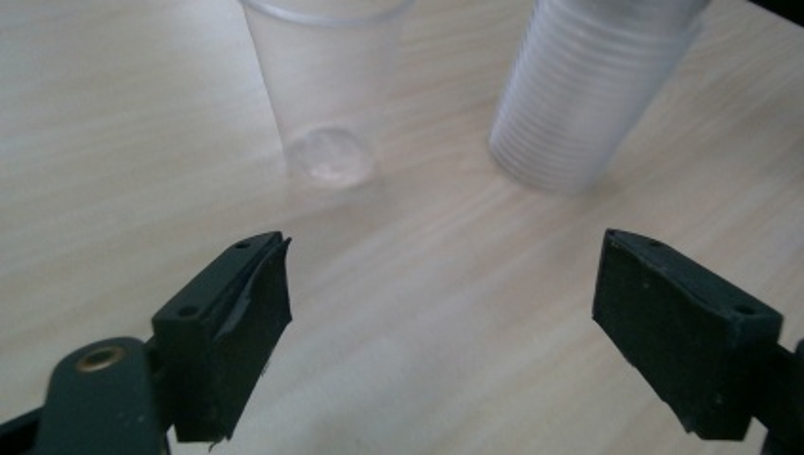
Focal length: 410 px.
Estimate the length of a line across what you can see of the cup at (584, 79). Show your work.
Real span: about 6.4 cm
Edges: (519, 55), (648, 103)
Span in the image = sqrt((648 - 519)^2 + (103 - 55)^2) = 138 px
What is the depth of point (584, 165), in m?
0.212
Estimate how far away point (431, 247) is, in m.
0.198
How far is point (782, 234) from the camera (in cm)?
23.4
